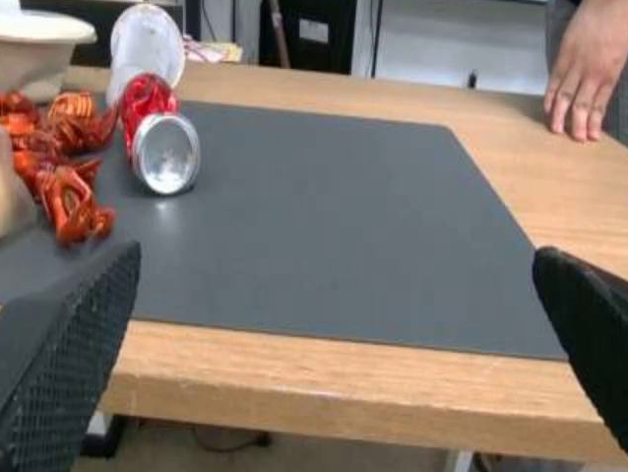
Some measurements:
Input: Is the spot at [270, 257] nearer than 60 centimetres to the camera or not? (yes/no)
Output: yes
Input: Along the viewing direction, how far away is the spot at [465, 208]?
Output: 44.3 centimetres
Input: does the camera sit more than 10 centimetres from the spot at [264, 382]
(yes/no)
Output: yes
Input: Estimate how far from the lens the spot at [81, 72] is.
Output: 68.7 centimetres
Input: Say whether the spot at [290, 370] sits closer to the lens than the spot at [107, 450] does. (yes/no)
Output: yes
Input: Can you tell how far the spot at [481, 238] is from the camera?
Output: 39.9 centimetres
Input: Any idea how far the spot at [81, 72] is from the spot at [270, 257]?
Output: 49.8 centimetres
